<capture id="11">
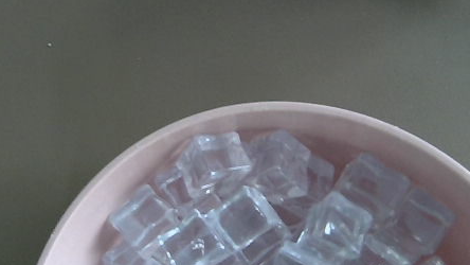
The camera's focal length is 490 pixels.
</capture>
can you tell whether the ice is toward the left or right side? left
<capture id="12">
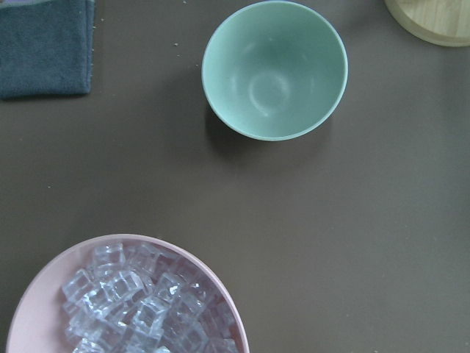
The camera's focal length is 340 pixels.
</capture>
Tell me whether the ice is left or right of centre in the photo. left
